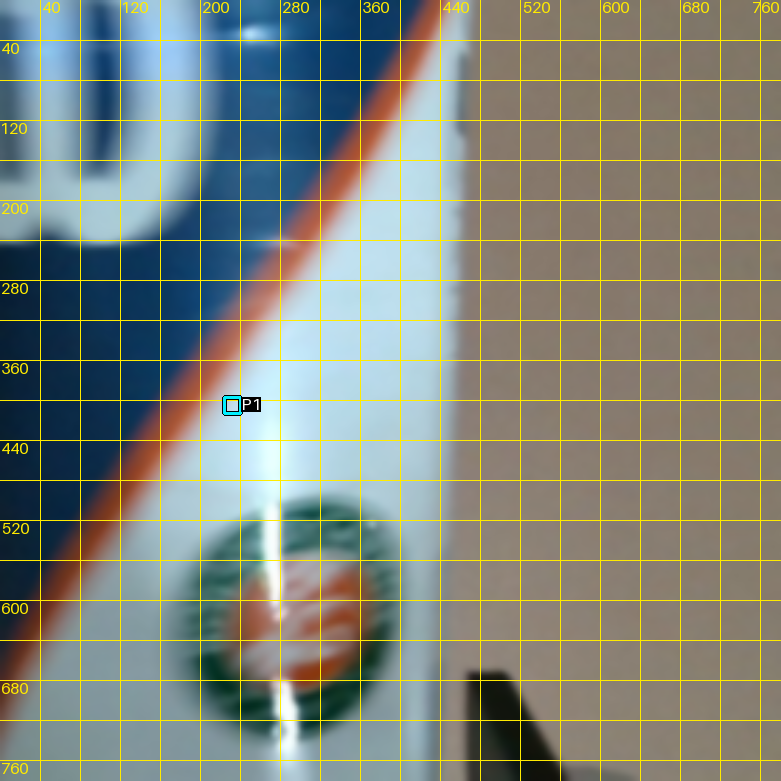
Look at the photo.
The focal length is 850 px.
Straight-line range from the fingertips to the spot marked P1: 90mm.
